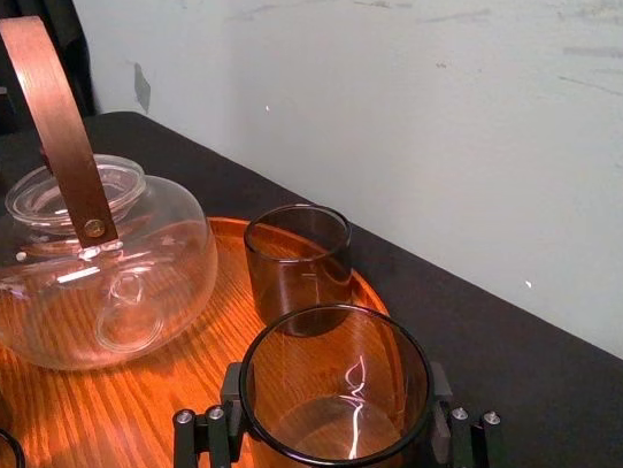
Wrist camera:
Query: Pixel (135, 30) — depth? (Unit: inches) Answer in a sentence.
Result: Seen from the camera, pixel (135, 30) lies at a depth of 28.5in.
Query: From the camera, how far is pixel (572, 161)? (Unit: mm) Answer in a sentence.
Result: Pixel (572, 161) appears at a camera distance of 274mm.
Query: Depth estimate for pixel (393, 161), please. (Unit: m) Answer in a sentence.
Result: Relative to the camera, pixel (393, 161) sits at a depth of 0.388m.
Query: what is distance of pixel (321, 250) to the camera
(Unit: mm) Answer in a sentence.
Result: The camera sees pixel (321, 250) at a depth of 332mm.
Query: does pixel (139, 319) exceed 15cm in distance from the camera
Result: Yes.
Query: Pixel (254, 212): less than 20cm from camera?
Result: No.
